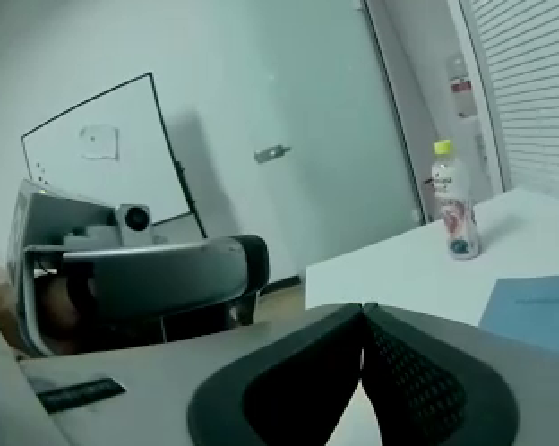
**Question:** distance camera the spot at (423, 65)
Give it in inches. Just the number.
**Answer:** 59.1

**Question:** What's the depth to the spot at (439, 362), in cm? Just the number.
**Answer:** 6.1

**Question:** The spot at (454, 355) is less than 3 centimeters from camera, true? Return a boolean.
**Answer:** False

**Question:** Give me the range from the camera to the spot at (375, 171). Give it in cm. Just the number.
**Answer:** 157.8

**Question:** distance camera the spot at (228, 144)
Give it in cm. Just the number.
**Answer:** 185.8

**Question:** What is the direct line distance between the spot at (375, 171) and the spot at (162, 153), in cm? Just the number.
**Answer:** 131.4

